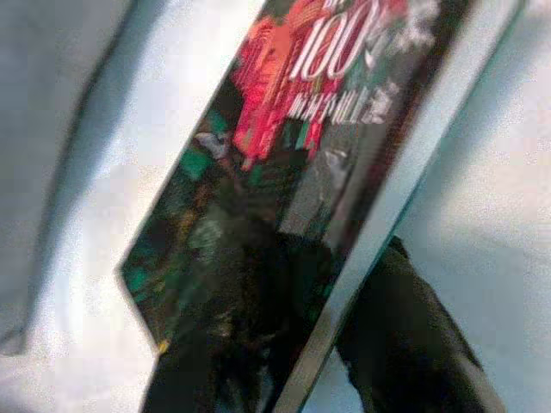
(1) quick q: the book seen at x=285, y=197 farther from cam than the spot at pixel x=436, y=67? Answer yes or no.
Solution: Yes.
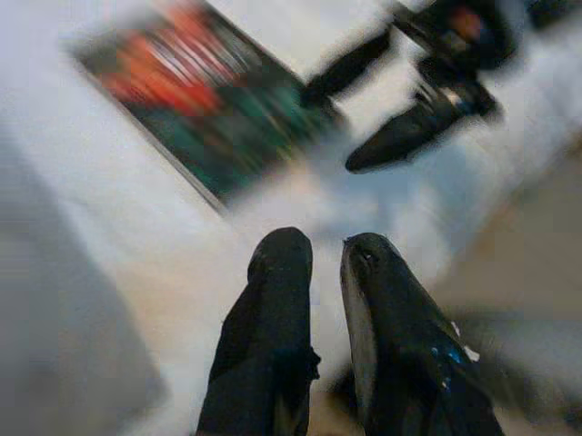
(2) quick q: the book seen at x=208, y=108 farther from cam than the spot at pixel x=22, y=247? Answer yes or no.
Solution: Yes.
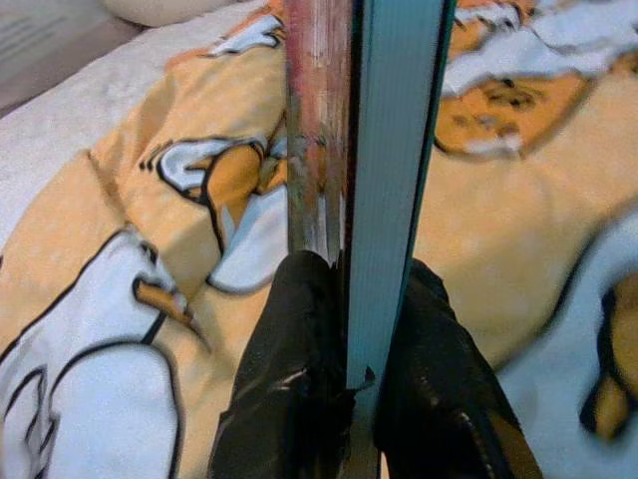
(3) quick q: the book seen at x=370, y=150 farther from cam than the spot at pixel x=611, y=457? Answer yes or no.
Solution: No.
